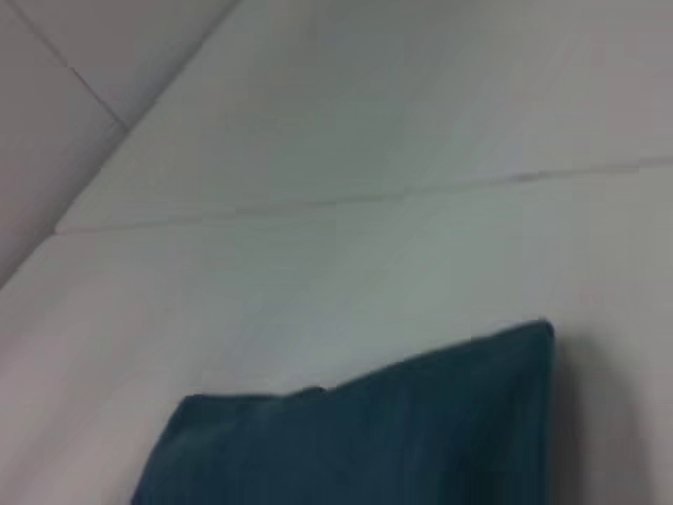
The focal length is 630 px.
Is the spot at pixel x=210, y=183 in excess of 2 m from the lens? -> no
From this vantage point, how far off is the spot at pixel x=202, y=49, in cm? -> 109.7 cm
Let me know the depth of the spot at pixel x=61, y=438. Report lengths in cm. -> 53.3 cm
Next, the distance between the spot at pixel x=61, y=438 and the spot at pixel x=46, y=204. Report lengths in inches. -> 19.8 in
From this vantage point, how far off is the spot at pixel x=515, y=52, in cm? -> 55.5 cm
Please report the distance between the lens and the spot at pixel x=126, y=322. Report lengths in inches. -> 23.8 in
